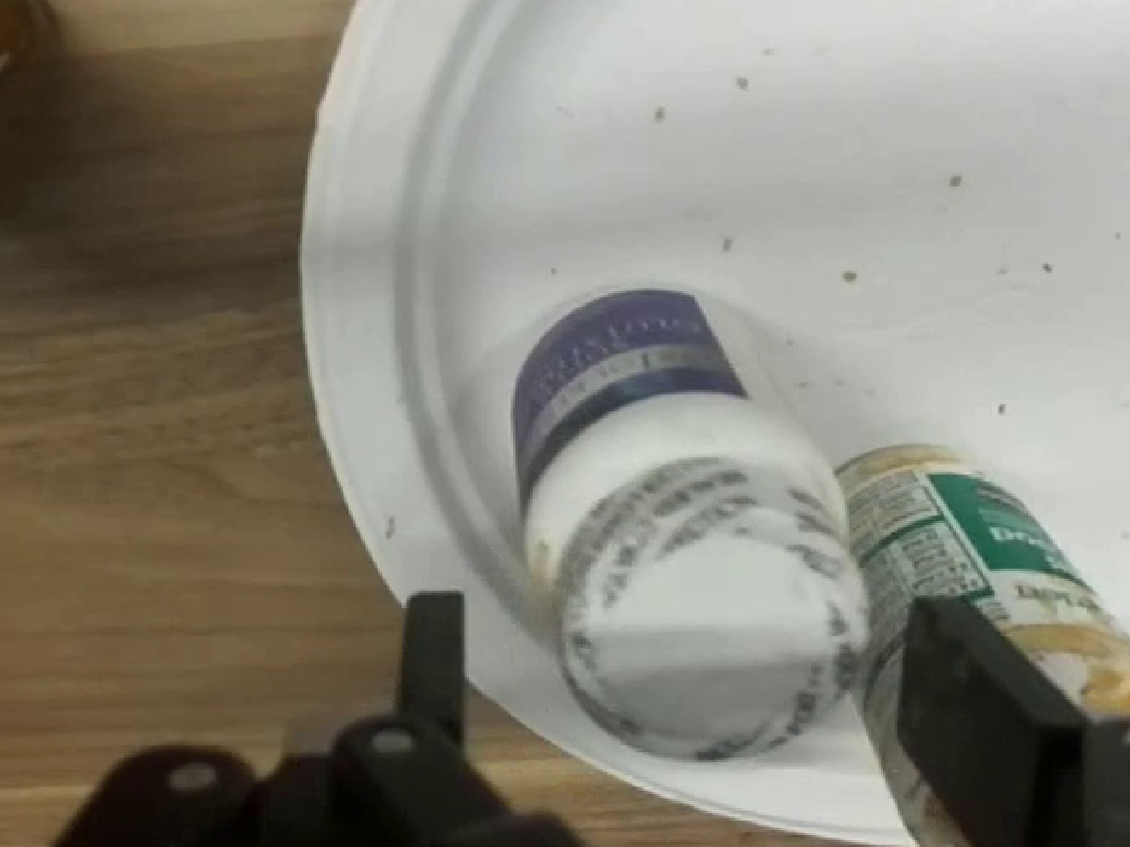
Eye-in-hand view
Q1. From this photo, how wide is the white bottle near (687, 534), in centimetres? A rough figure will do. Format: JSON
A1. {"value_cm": 4}

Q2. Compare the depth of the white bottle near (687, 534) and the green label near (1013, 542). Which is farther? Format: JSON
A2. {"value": "green label"}

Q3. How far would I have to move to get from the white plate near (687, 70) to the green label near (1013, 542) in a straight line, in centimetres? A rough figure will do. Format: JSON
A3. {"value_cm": 9}

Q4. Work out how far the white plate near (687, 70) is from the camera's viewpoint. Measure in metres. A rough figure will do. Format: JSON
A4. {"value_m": 0.21}

